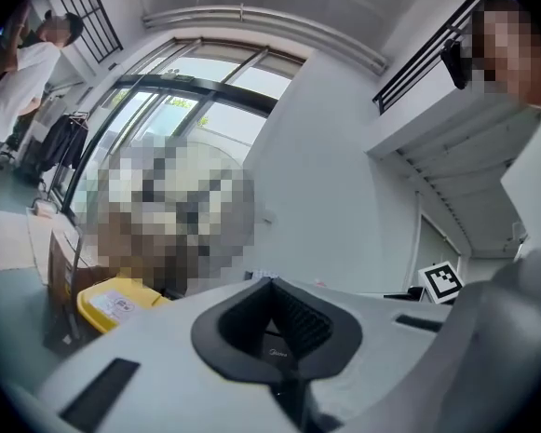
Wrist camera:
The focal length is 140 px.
Q: Depth to the spot at pixel (295, 268), please.
A: 6.8 ft
B: 3.6 ft
A: B
Q: What's the range from the camera to the spot at pixel (264, 253)?
A: 0.8 ft
B: 3.5 ft
C: 0.4 ft
D: 1.7 ft
A: B
Q: What distance separates the spot at pixel (353, 218) from the camera?
A: 6.1 ft
B: 2.7 ft
C: 4.0 ft
D: 1.8 ft
A: C
